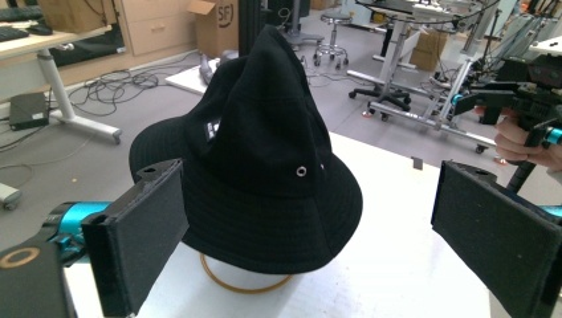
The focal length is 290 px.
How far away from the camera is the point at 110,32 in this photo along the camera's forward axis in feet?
7.74

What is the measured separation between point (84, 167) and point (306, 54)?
99.40 inches

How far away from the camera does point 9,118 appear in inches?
67.83

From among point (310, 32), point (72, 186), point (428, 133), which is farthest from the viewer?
point (310, 32)

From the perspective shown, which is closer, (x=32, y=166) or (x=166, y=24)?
(x=32, y=166)

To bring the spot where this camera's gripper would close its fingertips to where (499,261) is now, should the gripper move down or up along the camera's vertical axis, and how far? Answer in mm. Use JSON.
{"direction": "down", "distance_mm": 18}

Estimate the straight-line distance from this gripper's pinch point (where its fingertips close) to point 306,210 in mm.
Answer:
150

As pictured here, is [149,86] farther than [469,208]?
Yes

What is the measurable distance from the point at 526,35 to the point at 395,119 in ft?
4.58

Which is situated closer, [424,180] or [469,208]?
[469,208]

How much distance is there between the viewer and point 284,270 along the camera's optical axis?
0.25m

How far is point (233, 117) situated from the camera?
0.24m

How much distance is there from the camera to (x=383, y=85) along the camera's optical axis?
8.487 feet

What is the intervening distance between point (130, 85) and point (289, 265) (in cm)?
249.2

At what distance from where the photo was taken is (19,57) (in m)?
1.42

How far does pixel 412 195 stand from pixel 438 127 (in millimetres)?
1628

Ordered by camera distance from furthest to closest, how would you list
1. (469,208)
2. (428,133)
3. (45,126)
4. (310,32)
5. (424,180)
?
(310,32) → (428,133) → (45,126) → (424,180) → (469,208)

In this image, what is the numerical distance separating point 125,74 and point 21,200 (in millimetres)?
1498

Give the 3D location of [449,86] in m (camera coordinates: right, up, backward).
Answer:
(1.618, 0.692, -2.741)

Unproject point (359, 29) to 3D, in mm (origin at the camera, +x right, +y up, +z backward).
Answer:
(1241, 2041, -4524)

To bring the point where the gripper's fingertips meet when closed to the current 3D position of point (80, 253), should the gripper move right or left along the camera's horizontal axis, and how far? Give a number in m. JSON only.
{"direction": "left", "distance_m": 0.055}

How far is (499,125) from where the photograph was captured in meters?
0.40

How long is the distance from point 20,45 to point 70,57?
1.34 m

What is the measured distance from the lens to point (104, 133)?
164.2cm

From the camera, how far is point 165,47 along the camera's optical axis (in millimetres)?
2812

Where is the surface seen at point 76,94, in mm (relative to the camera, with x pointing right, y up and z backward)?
(-1521, 477, -2116)

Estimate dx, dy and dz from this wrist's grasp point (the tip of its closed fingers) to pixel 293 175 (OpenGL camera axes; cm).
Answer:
(0.1, -0.7, -13.5)
